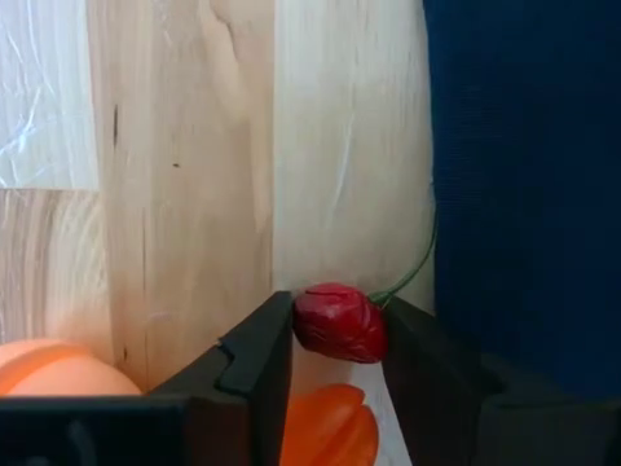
What's the depth to the small dark red cherry-like fruit @ x=337, y=322? I need it in centimetres. Leave out the unit.
10.1
distance camera the spot at x=287, y=312
I need it in centimetres. Leave out the unit.
9.1
Estimate how far from the lens the spot at x=215, y=106 is. I need it in centimetres. Leave out the unit.
10.5
Tell me if the spot at x=217, y=146 is nearer to the camera than 20 cm.
yes
Work out how far the spot at x=198, y=251 is from the camera's viewpoint. I need it in centimetres. Leave out the unit.
11.2
